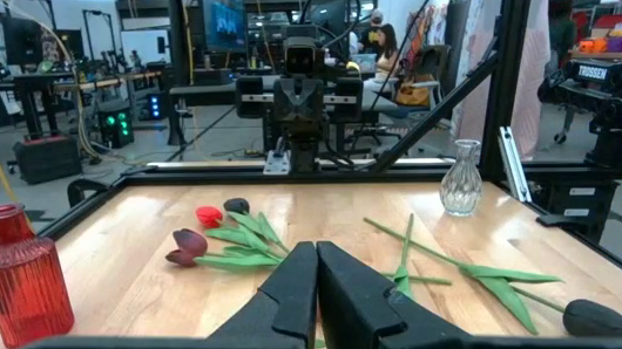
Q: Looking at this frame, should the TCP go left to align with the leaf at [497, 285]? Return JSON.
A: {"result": false}
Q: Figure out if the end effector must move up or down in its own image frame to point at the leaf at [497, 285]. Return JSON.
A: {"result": "down"}
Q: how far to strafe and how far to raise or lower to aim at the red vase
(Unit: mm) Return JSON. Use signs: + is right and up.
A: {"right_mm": -228, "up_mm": -109}
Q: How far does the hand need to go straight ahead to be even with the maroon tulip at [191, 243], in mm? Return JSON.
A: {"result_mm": 322}
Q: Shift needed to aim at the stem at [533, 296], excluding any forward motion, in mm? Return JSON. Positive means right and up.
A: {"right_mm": 247, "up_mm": -169}
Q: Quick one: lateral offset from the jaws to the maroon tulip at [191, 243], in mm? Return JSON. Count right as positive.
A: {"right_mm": -119}
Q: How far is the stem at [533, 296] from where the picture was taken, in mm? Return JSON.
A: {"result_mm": 383}
